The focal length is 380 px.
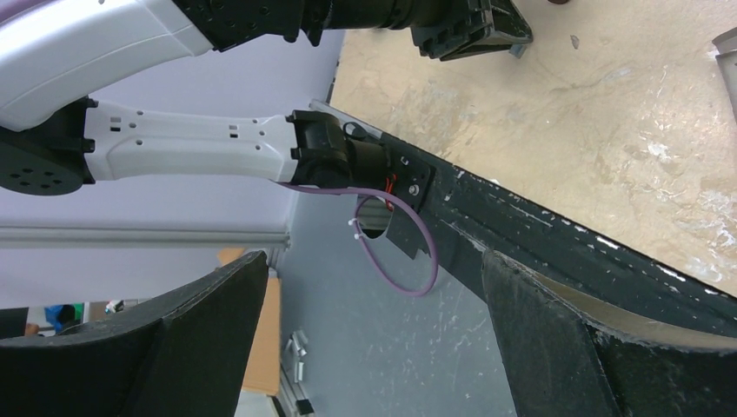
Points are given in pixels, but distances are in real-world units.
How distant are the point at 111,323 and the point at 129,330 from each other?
0.043ft

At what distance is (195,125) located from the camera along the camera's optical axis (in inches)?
14.93

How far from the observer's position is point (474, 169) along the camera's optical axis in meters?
0.409

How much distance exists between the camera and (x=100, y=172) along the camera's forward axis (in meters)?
0.351

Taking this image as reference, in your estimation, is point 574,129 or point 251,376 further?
point 251,376

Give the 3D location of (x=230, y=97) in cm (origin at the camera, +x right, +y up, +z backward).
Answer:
(-25.9, 20.8, -67.1)

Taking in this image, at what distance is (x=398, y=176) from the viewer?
1.640 feet

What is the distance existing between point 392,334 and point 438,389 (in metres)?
0.097

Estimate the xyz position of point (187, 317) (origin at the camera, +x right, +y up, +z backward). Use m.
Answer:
(-0.044, -0.024, -0.088)

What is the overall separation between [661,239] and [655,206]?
0.024 m

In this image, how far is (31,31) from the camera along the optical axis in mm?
238

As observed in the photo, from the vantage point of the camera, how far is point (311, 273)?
0.714 metres

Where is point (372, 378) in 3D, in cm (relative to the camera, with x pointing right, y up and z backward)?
(-0.5, -23.5, -53.7)

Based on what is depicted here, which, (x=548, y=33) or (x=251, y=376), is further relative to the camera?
(x=251, y=376)

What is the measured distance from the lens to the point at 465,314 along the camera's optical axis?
1.318 feet

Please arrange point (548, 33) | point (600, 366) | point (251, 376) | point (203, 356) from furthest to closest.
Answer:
point (251, 376) → point (548, 33) → point (203, 356) → point (600, 366)

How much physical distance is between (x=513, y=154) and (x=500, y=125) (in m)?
0.035

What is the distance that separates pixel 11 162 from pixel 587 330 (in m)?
0.411

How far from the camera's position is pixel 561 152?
0.328m

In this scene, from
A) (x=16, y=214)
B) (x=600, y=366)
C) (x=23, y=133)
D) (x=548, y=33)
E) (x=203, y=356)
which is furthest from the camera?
(x=16, y=214)

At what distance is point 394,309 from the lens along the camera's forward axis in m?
0.503

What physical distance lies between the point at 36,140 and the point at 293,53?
1.548ft

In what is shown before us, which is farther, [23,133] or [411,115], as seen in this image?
[411,115]
